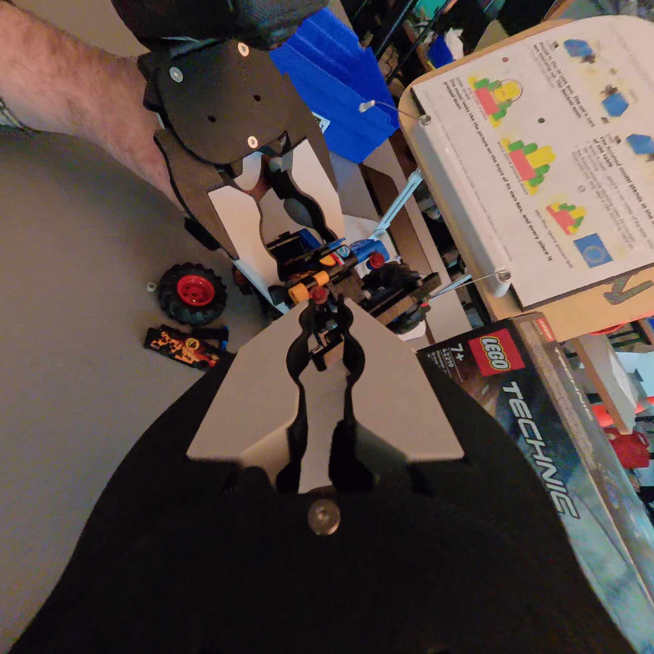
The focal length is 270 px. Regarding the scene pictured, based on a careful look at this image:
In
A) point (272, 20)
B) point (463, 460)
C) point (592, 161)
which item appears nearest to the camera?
point (463, 460)

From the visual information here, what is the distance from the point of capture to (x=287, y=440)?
0.227ft

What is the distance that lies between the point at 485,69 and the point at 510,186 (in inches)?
5.76

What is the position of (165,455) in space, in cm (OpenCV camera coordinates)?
(-3.7, 2.9, 6.3)

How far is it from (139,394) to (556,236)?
1.311 feet

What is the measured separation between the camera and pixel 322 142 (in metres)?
0.19

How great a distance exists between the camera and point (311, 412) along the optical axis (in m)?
0.29

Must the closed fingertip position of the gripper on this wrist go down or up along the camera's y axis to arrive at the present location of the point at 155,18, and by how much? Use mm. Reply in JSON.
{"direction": "up", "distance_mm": 112}

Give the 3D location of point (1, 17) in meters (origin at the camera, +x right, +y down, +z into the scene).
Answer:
(-0.175, -0.166, 0.148)

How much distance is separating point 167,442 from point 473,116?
403 millimetres

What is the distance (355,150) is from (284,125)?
41.6 cm

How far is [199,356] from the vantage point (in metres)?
0.24

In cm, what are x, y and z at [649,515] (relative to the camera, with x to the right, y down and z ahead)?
(260.0, 151.8, 221.3)

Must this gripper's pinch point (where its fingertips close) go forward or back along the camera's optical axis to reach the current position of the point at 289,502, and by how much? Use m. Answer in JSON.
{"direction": "back", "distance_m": 0.101}

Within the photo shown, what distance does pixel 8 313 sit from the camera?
7.26 inches

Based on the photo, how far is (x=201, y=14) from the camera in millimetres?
92

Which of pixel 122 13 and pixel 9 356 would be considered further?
pixel 9 356

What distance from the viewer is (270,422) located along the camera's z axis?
0.07 metres

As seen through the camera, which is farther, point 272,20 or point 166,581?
point 272,20

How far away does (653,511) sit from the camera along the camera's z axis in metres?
2.33

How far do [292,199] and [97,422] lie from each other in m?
0.21

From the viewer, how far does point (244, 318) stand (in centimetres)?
28.5

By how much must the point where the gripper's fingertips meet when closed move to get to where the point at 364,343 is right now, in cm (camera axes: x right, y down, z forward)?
(1.3, 2.1, -5.3)

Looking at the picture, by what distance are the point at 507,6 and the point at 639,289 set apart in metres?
2.04

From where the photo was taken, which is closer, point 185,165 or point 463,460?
point 463,460

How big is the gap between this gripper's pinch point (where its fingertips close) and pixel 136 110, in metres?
0.15

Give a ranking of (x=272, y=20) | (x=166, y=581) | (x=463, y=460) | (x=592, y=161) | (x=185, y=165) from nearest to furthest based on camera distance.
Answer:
(x=166, y=581) → (x=463, y=460) → (x=272, y=20) → (x=185, y=165) → (x=592, y=161)
